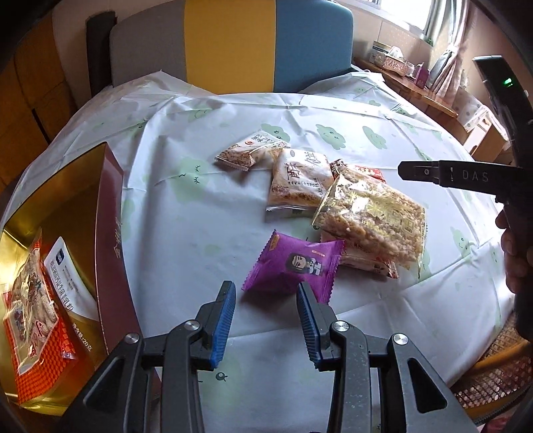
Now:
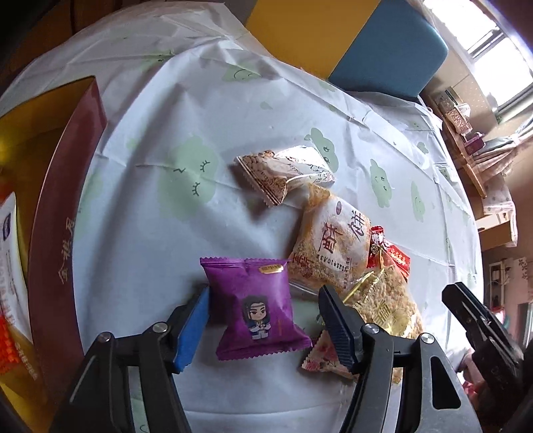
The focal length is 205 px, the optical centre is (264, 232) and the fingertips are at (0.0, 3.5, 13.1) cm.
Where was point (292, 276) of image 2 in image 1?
[277, 201]
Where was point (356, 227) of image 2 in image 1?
[312, 159]
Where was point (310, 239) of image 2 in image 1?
[279, 175]
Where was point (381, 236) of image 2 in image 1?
[340, 161]
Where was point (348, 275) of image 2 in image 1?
[320, 188]
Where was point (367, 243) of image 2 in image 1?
[327, 166]
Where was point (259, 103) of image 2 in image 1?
[218, 125]
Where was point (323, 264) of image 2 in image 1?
[295, 186]
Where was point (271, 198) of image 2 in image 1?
[245, 165]
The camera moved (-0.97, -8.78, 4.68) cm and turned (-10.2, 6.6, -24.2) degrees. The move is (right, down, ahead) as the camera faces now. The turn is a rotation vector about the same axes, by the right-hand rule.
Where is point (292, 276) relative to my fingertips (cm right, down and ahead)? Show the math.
Match in image 1: (277, 201)
Lens distortion: small
With the camera's turn undone = (277, 201) rotated by (10.2, -6.6, 24.2) degrees = (274, 167)
Parallax in y = 167 − 276 = -109 px
Pixels from centre = 167 − 232 = -65 px
Depth = (focal length × move down − pixels from centre × move ahead) ÷ parallax = (205 × (-8.78) − (-65) × 4.68) ÷ (-109) = (-1799.9 − (-304.2)) ÷ (-109) = -1495.7 ÷ (-109) = 13.7 cm
Right of the camera = (x − centre x) × depth ÷ focal length = (292 − 264) × 13.7 ÷ 205 = 1.9 cm
Down from the camera = (y − centre y) × depth ÷ focal length = (276 − 232) × 13.7 ÷ 205 = 2.9 cm
Offset = (right, down, depth) − fingertips = (1.9, 2.9, 13.7) − (0.0, 3.5, 13.1) = (1.9, -0.6, 0.6) cm
If I closed now, would that point be between the fingertips? maybe
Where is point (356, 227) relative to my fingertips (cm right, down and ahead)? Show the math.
Match in image 1: (312, 159)
Lens distortion: small
With the camera's turn undone = (312, 159) rotated by (10.2, -6.6, 24.2) degrees = (325, 142)
Parallax in y = 142 − 227 = -85 px
Pixels from centre = 142 − 232 = -90 px
Depth = (focal length × move down − pixels from centre × move ahead) ÷ parallax = (205 × (-8.78) − (-90) × 4.68) ÷ (-85) = (-1799.9 − (-421.2)) ÷ (-85) = -1378.7 ÷ (-85) = 16.2 cm
Right of the camera ≈ 7.8 cm
Down from the camera ≈ -0.5 cm
Offset = (right, down, depth) − fingertips = (7.8, -0.5, 16.2) − (0.0, 3.5, 13.1) = (7.8, -4.0, 3.1) cm
If I closed now, would that point be between the fingertips? no
